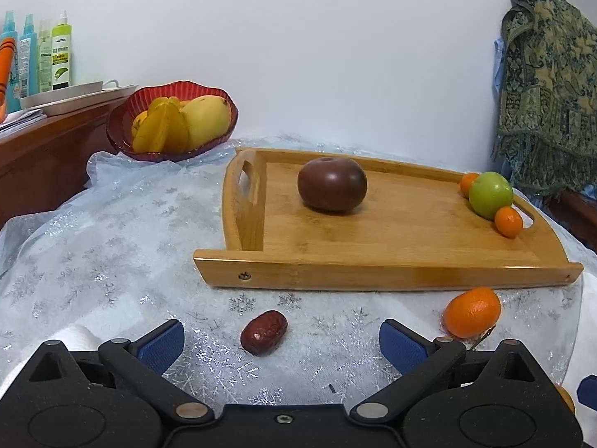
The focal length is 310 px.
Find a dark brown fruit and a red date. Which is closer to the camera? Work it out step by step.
Dark brown fruit: at (332, 184), depth: about 26.7 cm
Red date: at (264, 331), depth: about 15.8 cm
Comparison: 15.8 < 26.7
Answer: red date
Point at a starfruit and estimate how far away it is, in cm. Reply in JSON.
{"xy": [161, 129], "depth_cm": 37.6}
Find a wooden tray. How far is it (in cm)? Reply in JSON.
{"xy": [388, 243], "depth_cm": 25.2}
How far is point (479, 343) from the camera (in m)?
0.174
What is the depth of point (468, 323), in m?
0.165
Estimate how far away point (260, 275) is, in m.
0.193
